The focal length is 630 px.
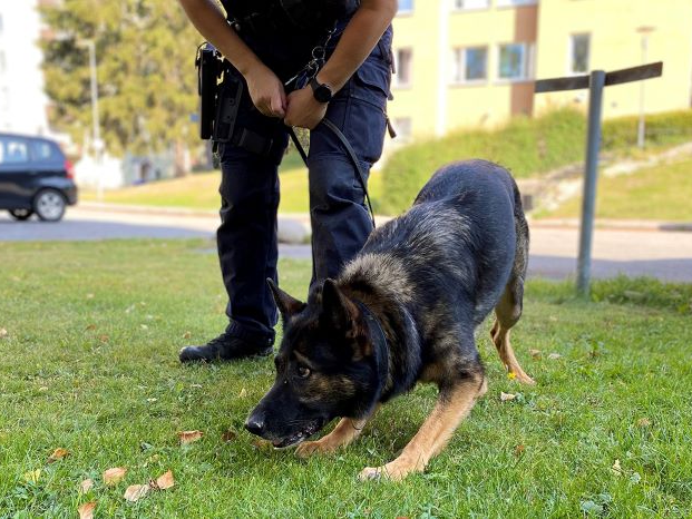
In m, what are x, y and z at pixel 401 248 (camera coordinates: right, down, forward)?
(0.25, -0.05, 2.78)

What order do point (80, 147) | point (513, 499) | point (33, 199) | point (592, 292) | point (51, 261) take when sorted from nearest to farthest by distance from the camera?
1. point (513, 499)
2. point (592, 292)
3. point (51, 261)
4. point (33, 199)
5. point (80, 147)

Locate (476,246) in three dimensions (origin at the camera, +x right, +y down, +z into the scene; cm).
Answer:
(62, -6, 299)

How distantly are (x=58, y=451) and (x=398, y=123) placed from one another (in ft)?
96.6

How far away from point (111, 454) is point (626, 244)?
11879 millimetres

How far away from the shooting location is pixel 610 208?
18.7m

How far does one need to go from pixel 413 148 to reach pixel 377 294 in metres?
17.8

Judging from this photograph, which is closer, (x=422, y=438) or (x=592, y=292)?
(x=422, y=438)

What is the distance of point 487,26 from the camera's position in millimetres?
27997

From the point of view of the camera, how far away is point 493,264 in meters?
3.04

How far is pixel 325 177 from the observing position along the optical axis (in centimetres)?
290

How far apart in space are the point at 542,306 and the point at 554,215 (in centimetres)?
1417

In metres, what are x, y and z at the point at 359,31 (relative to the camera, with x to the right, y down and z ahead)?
(0.06, -0.98, 2.70)

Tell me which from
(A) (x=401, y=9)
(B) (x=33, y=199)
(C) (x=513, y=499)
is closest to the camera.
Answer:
(C) (x=513, y=499)

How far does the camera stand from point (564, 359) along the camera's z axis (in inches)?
153

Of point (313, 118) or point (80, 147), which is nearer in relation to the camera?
point (313, 118)

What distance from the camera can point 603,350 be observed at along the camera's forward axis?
411cm

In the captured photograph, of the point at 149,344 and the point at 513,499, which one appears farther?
the point at 149,344

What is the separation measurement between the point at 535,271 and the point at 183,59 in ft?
115

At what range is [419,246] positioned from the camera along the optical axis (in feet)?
9.17

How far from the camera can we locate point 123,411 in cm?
283

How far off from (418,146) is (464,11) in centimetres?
1183

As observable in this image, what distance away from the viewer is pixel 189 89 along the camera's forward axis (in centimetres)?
3989
